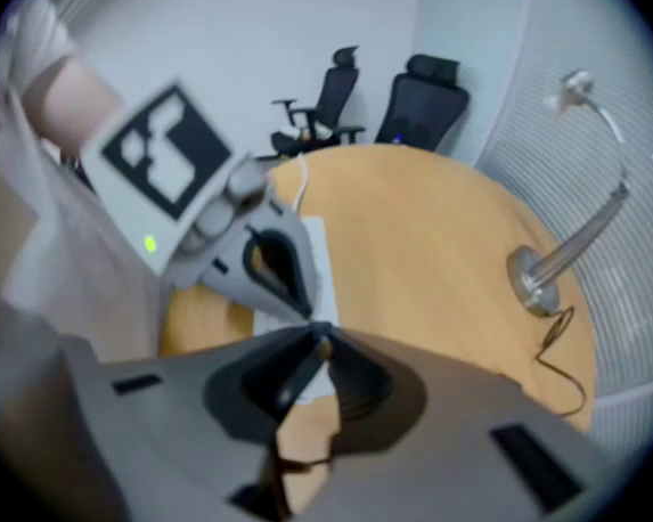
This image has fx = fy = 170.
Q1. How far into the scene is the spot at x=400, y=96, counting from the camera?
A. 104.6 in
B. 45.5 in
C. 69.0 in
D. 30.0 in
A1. D

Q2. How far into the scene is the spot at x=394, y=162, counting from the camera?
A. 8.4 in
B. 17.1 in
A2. B

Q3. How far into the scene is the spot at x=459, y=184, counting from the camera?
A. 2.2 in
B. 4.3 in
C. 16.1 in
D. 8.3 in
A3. C

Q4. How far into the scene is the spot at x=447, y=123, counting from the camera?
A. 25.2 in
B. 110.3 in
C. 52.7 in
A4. A

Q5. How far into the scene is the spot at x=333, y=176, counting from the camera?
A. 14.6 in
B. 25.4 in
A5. A

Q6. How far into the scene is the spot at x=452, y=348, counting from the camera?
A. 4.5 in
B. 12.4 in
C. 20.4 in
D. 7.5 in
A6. D

